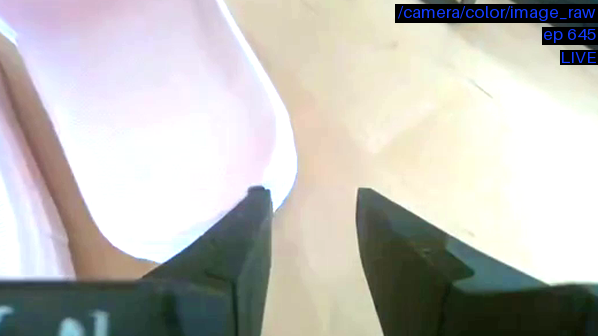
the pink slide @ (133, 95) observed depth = 16.2 centimetres
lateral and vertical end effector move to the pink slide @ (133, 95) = left by 7.4 centimetres, up by 2.1 centimetres
